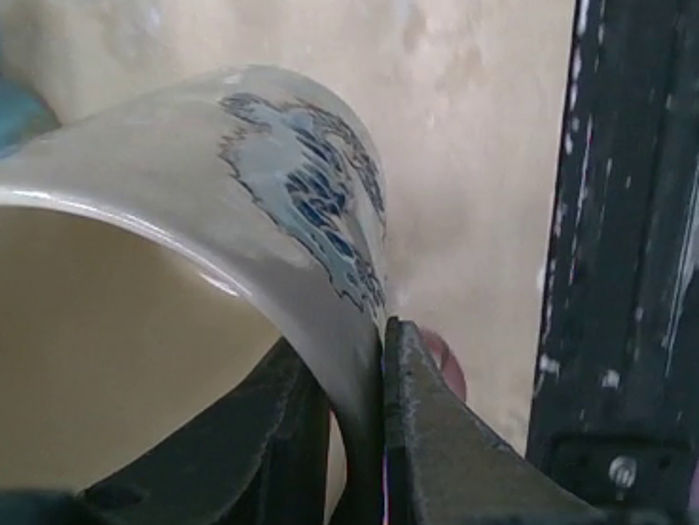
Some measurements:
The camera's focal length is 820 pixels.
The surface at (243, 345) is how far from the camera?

Approx. 20.8 cm.

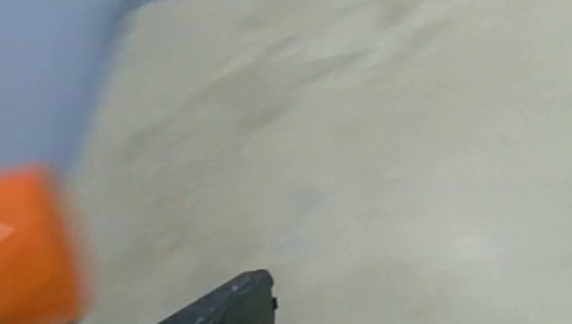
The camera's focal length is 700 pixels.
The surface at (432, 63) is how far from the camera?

Approx. 52.3 cm.

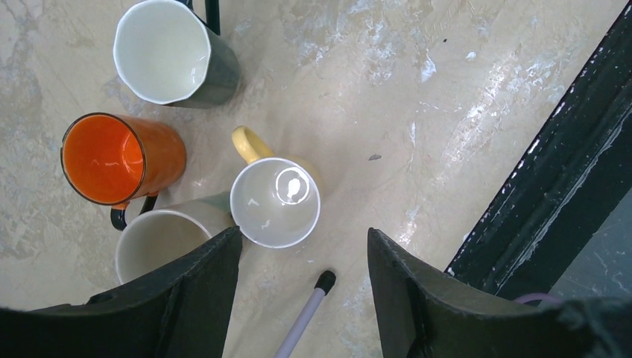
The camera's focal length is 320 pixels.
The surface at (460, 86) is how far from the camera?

Approx. 34.9 cm.

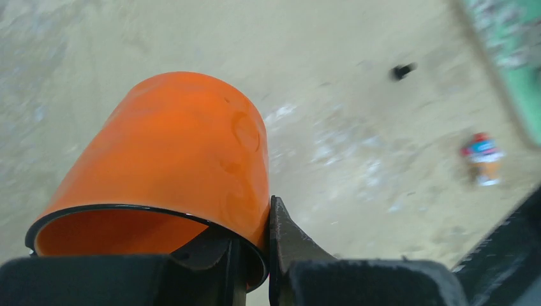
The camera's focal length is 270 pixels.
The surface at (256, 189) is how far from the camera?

Approx. 10.8 cm.

